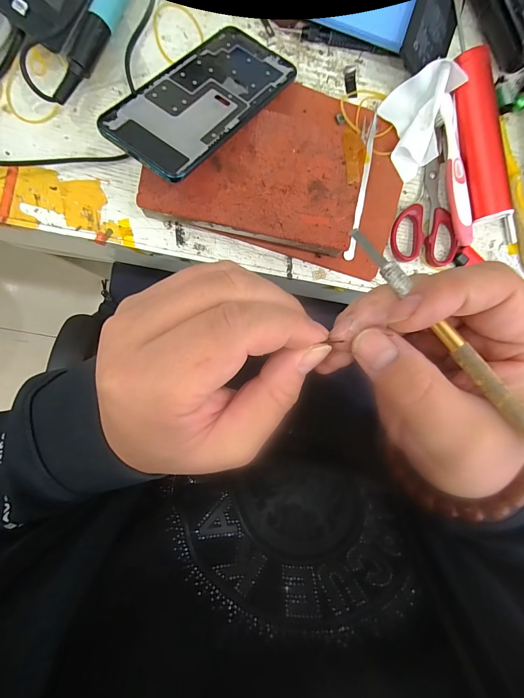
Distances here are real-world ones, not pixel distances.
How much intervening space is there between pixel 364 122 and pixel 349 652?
0.384 m

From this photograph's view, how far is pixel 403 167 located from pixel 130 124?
0.237 m

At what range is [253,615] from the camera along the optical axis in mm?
161

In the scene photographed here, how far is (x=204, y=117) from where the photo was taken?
0.240 metres

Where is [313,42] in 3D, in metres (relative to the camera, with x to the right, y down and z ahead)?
(0.046, -0.275, 0.285)

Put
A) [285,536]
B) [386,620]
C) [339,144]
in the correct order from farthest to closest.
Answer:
[339,144] > [285,536] > [386,620]

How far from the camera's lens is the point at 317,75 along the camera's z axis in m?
0.291

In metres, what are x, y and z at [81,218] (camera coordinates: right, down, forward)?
(-0.156, -0.113, 0.275)

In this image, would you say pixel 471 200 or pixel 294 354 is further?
pixel 471 200

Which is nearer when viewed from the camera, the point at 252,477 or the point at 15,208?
the point at 252,477

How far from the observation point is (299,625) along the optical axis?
6.35 inches

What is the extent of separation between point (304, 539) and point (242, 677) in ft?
0.250

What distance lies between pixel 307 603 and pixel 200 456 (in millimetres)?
109

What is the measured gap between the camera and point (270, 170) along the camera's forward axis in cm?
26.0

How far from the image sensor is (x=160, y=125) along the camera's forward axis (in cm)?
23.2

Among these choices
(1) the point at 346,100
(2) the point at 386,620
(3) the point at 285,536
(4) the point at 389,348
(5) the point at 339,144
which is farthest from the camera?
(1) the point at 346,100

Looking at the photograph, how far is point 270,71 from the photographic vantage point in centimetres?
26.4

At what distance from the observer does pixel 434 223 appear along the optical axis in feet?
0.995

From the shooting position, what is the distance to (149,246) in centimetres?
28.3

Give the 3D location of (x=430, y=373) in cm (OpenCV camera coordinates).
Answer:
(6.9, 1.0, 13.0)

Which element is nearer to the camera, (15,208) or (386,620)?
(386,620)

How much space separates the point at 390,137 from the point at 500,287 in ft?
0.810

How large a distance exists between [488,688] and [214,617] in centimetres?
12.7
